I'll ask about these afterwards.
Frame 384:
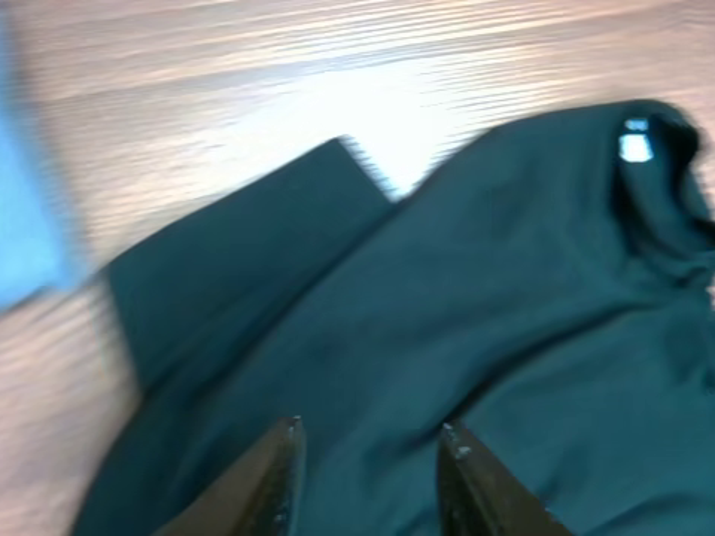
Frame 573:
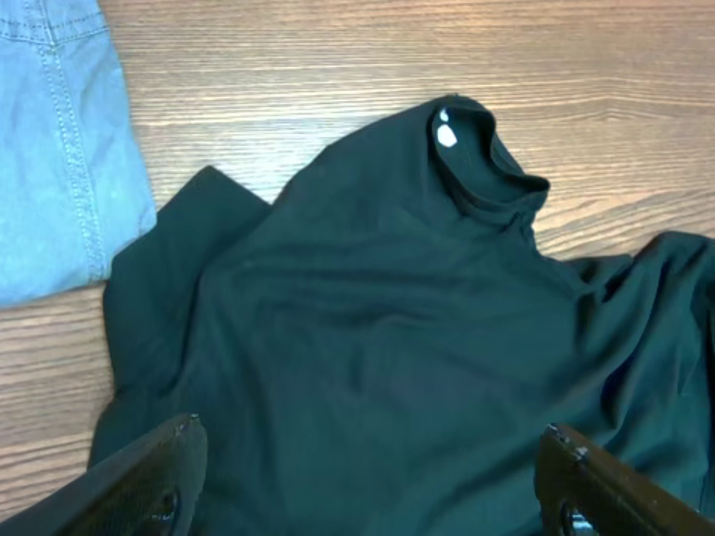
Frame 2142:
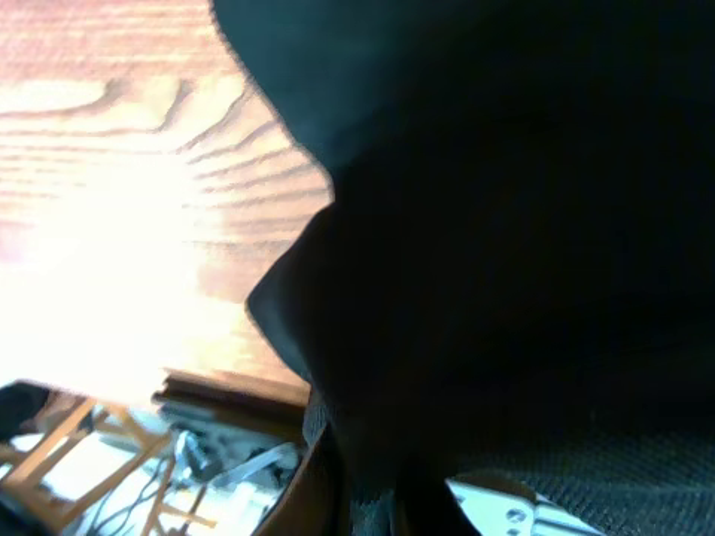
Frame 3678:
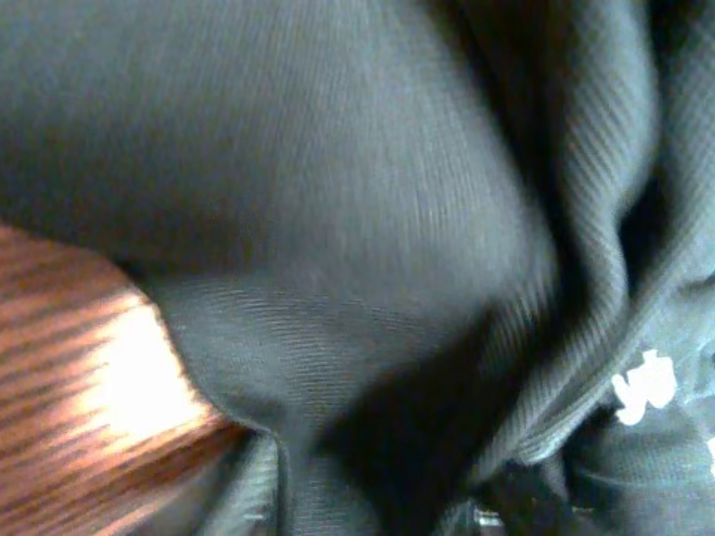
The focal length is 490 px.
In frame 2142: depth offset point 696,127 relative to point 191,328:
-159 mm.
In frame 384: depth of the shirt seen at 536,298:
312 mm.
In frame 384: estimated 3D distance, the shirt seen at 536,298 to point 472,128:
119 mm.
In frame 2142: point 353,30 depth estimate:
157 mm.
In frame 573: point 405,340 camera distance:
391 mm.
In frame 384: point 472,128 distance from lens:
315 mm.
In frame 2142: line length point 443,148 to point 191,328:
200 mm.
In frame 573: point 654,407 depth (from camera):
437 mm.
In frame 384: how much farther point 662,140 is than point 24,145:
76 mm.
